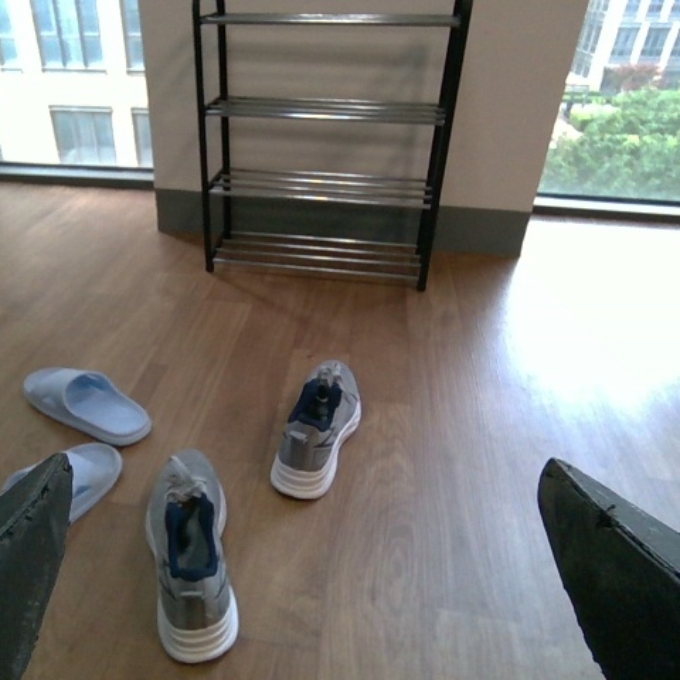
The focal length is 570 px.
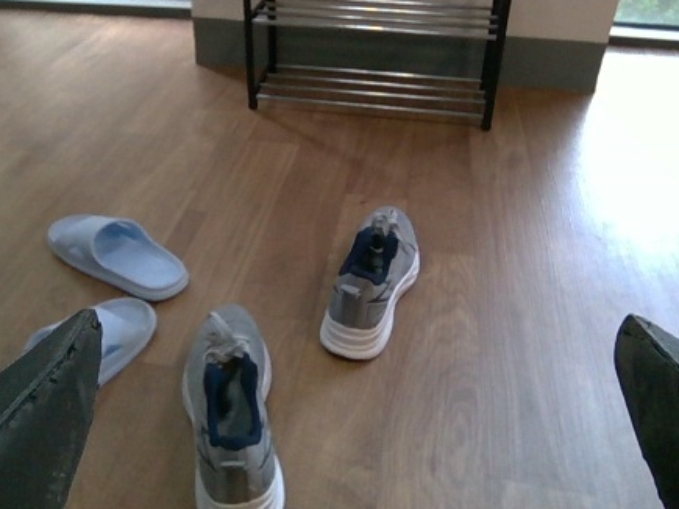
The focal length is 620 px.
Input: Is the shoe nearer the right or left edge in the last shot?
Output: Left.
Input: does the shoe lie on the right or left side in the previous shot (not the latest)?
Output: Left.
